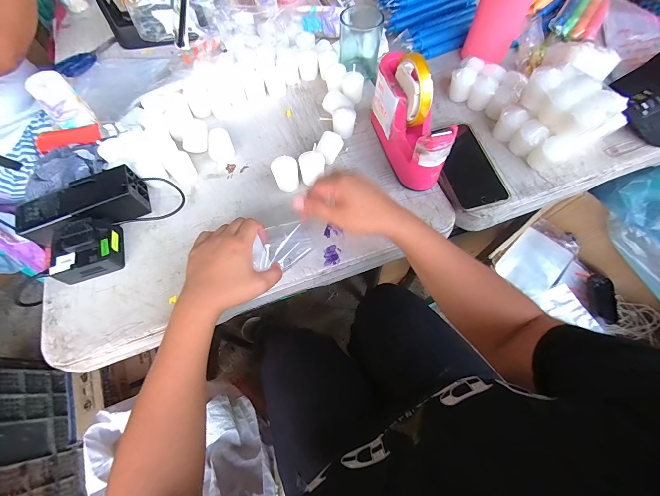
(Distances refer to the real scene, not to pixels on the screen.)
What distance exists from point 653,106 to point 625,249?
0.28m

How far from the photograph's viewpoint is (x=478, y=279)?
32.8 cm

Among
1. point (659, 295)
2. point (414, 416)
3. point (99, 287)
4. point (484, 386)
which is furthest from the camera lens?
point (659, 295)

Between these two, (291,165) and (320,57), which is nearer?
(291,165)

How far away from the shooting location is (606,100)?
413mm

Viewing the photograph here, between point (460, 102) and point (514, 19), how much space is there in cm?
14.0

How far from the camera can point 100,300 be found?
1.334ft

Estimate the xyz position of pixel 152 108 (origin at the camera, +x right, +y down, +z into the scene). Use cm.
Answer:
(-30.4, -23.8, 51.5)

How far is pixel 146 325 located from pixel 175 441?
0.17 metres

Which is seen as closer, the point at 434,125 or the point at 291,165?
the point at 291,165

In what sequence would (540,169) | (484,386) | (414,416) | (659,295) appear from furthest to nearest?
(659,295), (540,169), (414,416), (484,386)

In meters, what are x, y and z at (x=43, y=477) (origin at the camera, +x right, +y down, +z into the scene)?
(-0.787, 0.631, 0.828)

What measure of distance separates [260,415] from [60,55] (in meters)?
0.87

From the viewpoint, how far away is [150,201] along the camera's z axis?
471 mm

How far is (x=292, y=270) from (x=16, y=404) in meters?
1.01

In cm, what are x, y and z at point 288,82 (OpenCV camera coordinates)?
(-8.0, -31.6, 57.3)

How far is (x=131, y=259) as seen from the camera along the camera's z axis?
0.43 metres

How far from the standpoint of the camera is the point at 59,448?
0.90 m

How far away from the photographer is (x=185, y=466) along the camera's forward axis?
27.7cm

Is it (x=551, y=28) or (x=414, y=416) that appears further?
(x=551, y=28)

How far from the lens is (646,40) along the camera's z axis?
556 millimetres

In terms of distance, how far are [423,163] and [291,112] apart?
27.4 cm

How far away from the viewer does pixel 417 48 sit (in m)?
0.56
